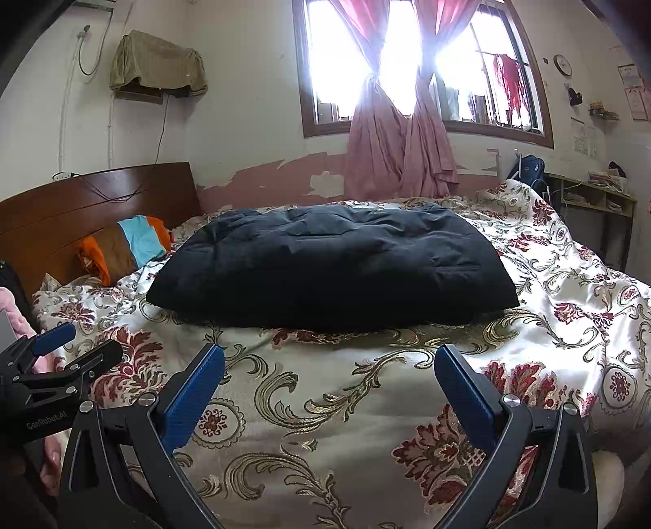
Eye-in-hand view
Of the point at (188,459) and the point at (234,262), the one farther from the camera is the point at (234,262).
By my estimate, the point at (368,357) is 22.9 centimeters from the camera.
The point at (216,224) lies at a distance from the point at (188,459) of about 41.1 centimeters.
In this image, the depth of the point at (306,367) is roughly 24.6 centimeters.
The distance from the camera to the point at (330,147) is 139.6 centimeters.
The z-distance from the camera to the point at (305,277) is 29.4 centimeters.
